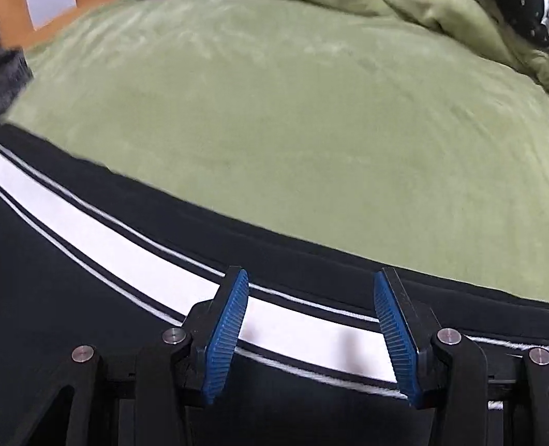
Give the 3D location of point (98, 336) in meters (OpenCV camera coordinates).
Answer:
(-0.114, 0.074, 0.173)

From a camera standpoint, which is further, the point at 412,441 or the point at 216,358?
the point at 412,441

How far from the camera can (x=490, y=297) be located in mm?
168

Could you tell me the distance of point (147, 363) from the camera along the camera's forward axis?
6.9 centimetres

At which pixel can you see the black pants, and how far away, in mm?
[46, 297], 185 mm

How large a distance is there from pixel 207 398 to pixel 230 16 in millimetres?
620

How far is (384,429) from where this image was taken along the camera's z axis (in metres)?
0.14

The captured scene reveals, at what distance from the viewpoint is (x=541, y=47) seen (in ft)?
1.13

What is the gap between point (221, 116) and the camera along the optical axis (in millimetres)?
311

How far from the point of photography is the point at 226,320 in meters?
0.09

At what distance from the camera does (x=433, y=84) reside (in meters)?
0.35

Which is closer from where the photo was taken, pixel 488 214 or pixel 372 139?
pixel 488 214

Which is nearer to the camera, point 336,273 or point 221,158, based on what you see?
point 336,273

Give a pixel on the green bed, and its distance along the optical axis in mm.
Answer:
(331, 132), 292 mm

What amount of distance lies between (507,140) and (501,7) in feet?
1.05

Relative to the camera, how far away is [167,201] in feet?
0.75

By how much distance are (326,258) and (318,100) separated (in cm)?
20.0

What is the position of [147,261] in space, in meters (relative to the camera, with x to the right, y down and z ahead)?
(-0.087, 0.027, 0.204)

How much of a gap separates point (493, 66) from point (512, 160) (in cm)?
27.5
